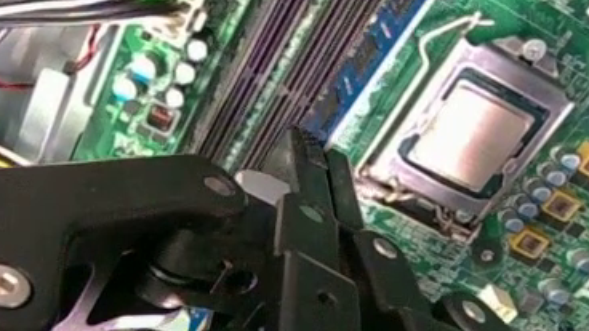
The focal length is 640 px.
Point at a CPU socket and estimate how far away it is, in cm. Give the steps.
Position in the image: (479, 115)
Opposite edges: (402, 208), (522, 61)
Span in pixels = √((522 - 402)² + (208 - 61)²) = 190 px
True span ≈ 6.4 cm
Depth = focal length × true span / span in pixels = 640 × 6.4 / 190 = 21.6 cm
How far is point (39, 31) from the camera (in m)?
0.22
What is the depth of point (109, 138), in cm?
22.5
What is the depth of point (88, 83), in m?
0.22
